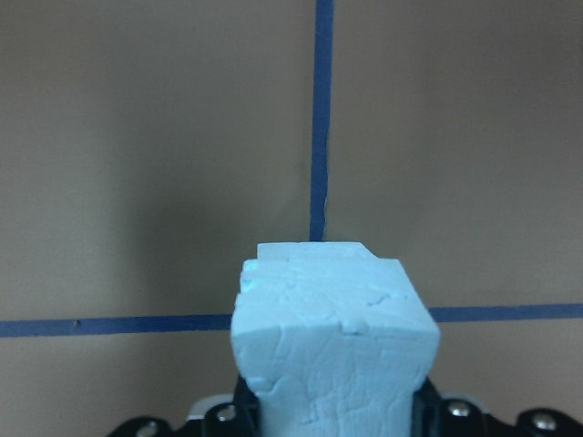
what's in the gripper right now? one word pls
Block
Q: distance between the held block at (332,338) and the point at (357,302)?
around 16 millimeters
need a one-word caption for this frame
Grasping
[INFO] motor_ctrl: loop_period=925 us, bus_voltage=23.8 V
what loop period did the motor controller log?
The logged loop period was 925 us.
Range to the held block at (332,338)?
around 126 millimeters
So how far away from us is the point at (235,148) in this picture?
around 238 millimeters
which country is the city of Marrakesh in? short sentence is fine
Marrakesh is in Morocco.
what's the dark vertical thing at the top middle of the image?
a dark blue stripe
Measure how much further back the point at (377,123) is relative to the point at (357,302).
around 105 millimeters
